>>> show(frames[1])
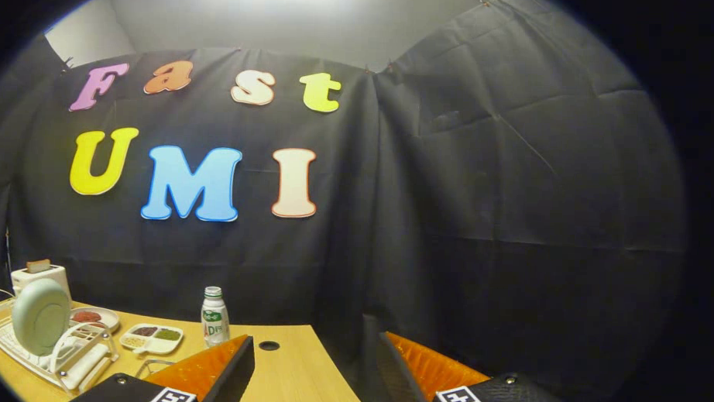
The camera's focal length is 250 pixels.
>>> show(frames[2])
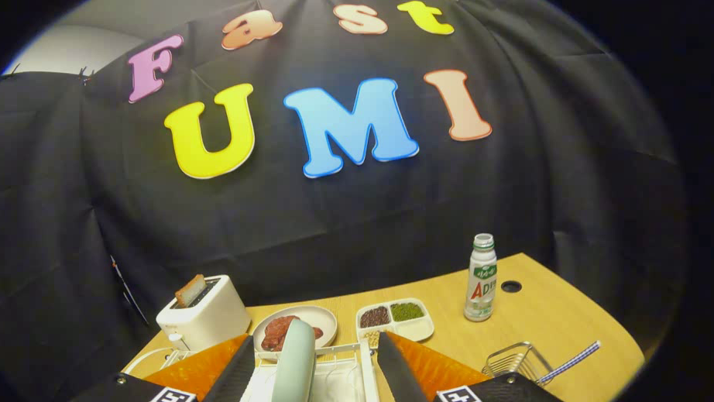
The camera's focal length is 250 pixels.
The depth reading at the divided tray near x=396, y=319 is 48.8 centimetres.
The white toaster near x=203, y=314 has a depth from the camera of 37.7 centimetres.
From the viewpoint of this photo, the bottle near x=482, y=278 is 42.3 centimetres away.
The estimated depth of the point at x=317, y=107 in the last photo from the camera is 73.7 centimetres.
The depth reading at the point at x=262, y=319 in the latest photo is 56.6 centimetres.
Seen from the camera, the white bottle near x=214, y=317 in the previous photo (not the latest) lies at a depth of 41.4 centimetres.
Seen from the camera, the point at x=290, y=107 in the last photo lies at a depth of 72.6 centimetres.
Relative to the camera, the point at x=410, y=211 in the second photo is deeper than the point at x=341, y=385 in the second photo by 49.5 centimetres.
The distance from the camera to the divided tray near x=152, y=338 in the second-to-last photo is 38.2 centimetres.
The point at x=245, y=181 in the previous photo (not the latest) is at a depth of 87.5 centimetres.
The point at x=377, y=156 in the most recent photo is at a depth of 77.4 centimetres.
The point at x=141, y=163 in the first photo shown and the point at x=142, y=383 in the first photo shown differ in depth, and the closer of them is the point at x=142, y=383 in the first photo shown.
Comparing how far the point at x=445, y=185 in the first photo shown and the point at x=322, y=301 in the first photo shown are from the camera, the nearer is the point at x=445, y=185 in the first photo shown.
